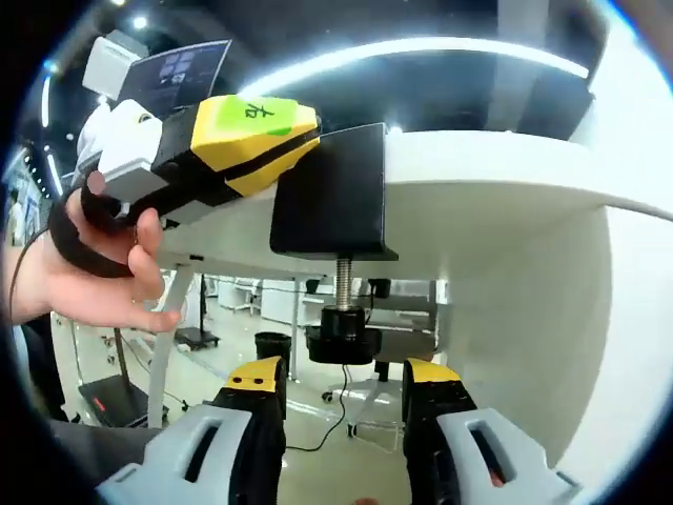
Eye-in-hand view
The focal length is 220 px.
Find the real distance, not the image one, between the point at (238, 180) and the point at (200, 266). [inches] approx. 23.3 inches
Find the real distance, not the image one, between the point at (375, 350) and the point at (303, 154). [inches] approx. 3.6 inches
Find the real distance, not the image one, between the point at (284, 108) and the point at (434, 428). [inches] approx. 4.8 inches
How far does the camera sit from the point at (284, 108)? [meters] approx. 0.068 meters
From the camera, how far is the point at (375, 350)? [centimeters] approx. 9.2 centimeters
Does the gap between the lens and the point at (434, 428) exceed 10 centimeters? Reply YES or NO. NO
